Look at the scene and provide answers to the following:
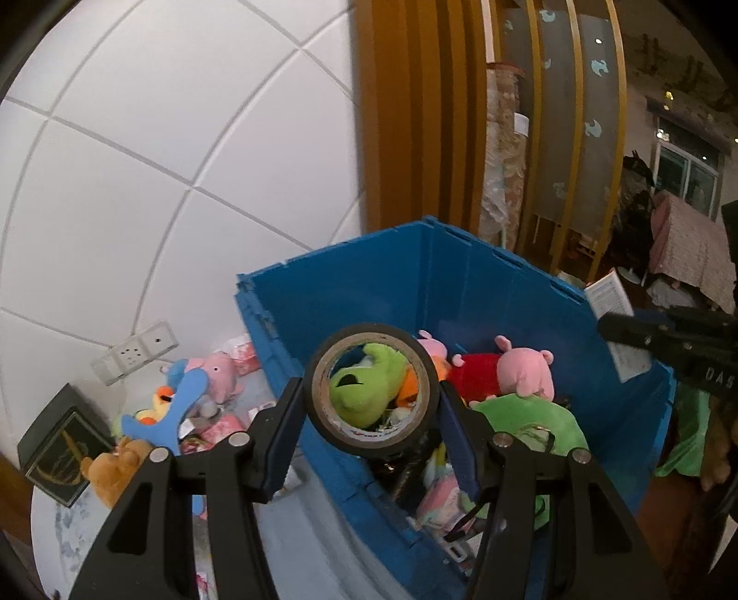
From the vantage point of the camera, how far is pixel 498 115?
85.7 cm

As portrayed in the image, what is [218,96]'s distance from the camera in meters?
0.412

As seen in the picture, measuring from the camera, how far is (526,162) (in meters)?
1.019

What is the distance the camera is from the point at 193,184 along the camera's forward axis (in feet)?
1.580

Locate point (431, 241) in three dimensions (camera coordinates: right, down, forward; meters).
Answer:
(0.135, -0.151, 0.579)

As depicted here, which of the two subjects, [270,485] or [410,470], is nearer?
[270,485]

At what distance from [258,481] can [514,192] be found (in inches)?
51.86

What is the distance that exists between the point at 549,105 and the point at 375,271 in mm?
1226

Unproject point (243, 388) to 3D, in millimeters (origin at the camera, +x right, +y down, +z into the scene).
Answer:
(-299, 183, 618)

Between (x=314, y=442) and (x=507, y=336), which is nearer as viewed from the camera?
(x=314, y=442)

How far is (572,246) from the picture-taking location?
2.533 meters

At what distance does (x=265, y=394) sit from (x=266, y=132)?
24.06 inches

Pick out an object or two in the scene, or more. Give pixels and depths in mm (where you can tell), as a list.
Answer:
- worktop [295, 545]: 343 mm
- brown teddy [113, 466]
- double socket plate [134, 353]: 521 mm
- blue plastic crate [485, 296]: 509 mm
- black box [60, 443]
- blue plush [180, 411]: 403 mm

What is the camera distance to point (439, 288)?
609 millimetres

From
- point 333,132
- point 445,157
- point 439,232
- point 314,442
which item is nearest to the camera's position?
point 314,442

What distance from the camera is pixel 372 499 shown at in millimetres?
169

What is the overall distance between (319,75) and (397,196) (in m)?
0.406

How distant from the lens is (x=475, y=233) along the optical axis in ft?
3.338
